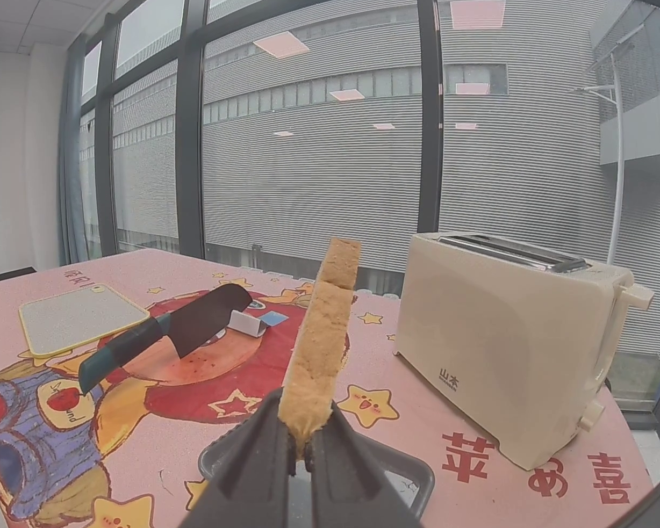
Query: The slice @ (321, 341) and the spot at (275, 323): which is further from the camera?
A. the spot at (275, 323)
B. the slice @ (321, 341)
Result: A
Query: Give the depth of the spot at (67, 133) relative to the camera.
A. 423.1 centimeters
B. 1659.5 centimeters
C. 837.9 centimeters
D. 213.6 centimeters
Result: D
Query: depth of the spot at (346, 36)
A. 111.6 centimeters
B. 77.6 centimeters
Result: A
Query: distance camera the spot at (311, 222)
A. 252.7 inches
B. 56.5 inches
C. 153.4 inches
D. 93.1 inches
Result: B
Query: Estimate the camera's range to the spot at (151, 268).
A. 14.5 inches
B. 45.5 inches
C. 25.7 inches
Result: C
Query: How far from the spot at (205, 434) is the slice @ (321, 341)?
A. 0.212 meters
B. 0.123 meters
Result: A
